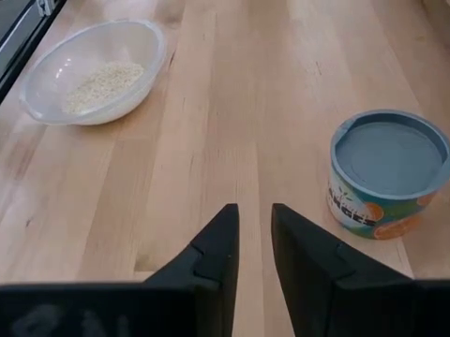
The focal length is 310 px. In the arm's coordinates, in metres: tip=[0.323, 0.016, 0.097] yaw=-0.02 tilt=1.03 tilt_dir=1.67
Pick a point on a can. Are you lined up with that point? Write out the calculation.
Can: pixel (391, 151)
Spot straight below the gripper: (283, 300)
Error right in the image ≈ 0.077 m
Error up in the image ≈ 0.069 m
Image right, in the arm's axes = (cos(yaw), sin(yaw)) = (cos(-0.02), sin(-0.02)) = (1.000, -0.020)
Image up, in the arm's axes = (-sin(yaw), cos(yaw)) = (0.020, 1.000)
Move = error right · image right + error up · image up = 0.077 · (1.000, -0.020) + 0.069 · (0.020, 1.000) = (0.078, 0.067) m
Target = tip + move = (0.323, 0.016) + (0.078, 0.067) = (0.401, 0.083) m
Distance to move = √(0.078² + 0.067²) = 0.103 m
Lined up (within 0.02 m)? 0.103 ≥ 0.02, so no
